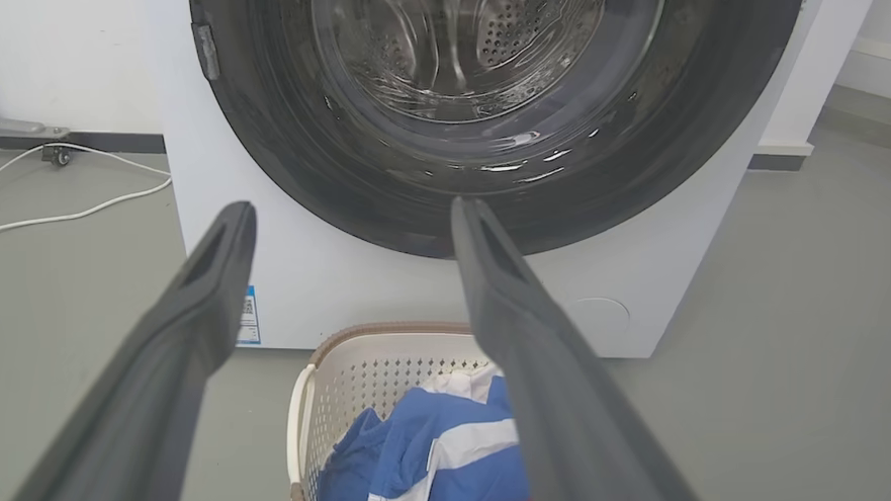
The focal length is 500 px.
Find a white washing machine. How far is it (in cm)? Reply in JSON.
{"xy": [472, 10], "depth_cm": 47.8}
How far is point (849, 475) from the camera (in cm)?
55.7
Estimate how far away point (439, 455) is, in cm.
45.9
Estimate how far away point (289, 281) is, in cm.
59.9
